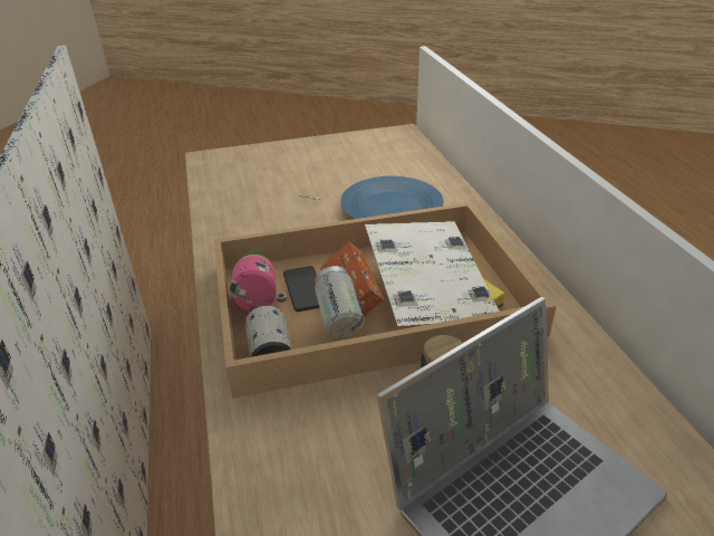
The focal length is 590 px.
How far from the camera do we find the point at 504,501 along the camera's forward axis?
2.720 ft

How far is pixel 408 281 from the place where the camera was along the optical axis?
1.170m

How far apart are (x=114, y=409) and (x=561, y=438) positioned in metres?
1.042

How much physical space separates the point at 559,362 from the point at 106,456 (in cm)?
96.9

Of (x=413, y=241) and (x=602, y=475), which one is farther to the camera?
(x=413, y=241)

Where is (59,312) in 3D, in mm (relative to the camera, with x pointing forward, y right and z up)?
(1129, -572, -85)

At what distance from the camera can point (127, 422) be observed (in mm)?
1541

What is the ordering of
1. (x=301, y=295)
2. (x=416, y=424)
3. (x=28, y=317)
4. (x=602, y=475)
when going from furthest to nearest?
(x=301, y=295), (x=28, y=317), (x=602, y=475), (x=416, y=424)

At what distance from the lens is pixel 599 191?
1.096 metres

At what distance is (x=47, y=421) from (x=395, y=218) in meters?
0.800

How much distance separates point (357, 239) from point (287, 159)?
0.540 metres

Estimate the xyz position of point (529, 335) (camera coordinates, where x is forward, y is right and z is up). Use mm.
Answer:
(894, 263, -103)

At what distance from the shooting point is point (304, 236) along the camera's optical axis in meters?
1.318

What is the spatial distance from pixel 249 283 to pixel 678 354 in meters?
0.760

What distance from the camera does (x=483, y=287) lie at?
1184 millimetres

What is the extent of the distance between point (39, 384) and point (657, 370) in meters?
1.043

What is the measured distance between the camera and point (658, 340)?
1008 mm

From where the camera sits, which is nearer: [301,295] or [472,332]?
[472,332]

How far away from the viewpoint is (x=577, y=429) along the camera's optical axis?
0.929 m

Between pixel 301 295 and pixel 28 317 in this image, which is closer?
pixel 28 317

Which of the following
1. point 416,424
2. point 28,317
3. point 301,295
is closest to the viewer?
point 416,424

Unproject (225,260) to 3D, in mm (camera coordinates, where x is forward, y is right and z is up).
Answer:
(1305, -291, 16)

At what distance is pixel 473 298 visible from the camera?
3.795ft
